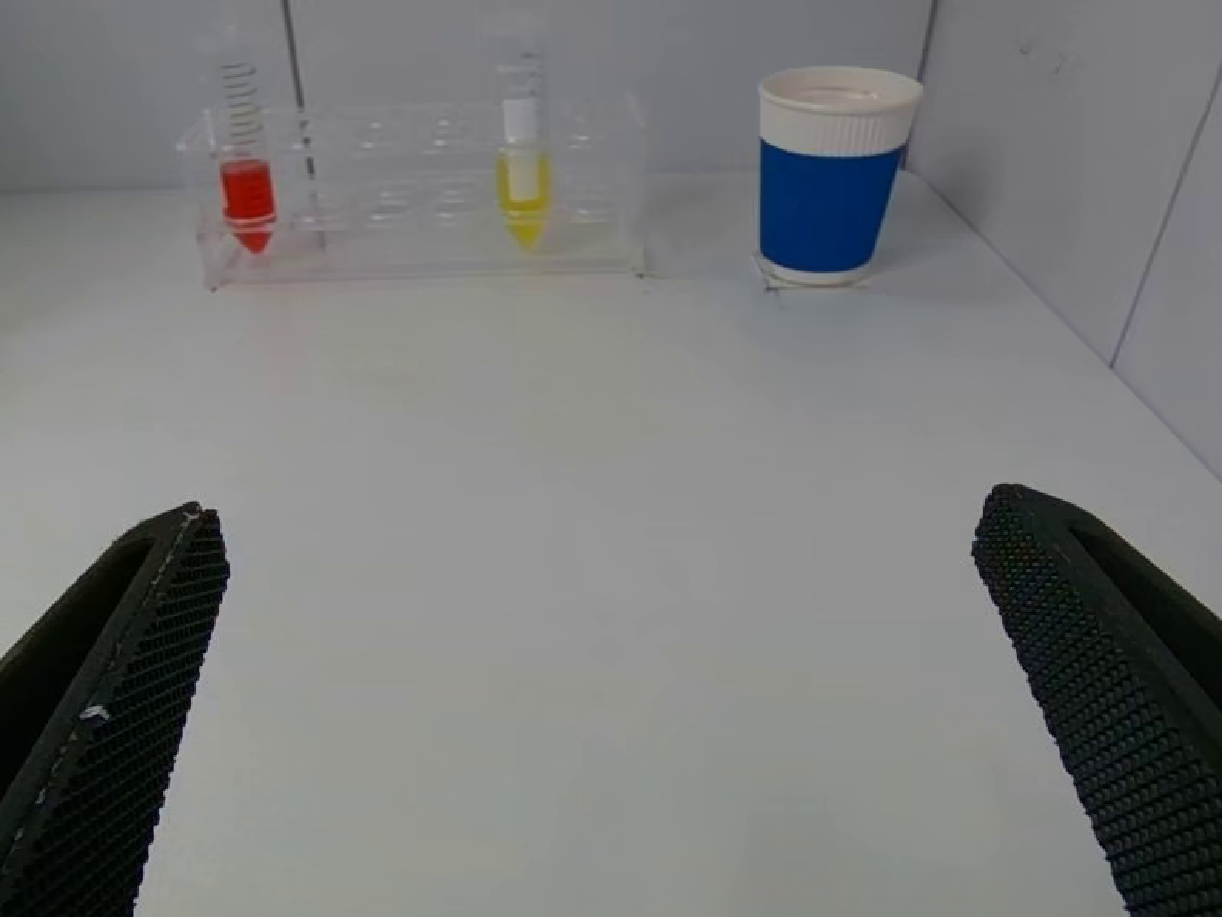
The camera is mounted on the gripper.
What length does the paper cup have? The longest visible dimension of the paper cup is 10.9 centimetres.
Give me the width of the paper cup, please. The paper cup measures 6.2 centimetres across.
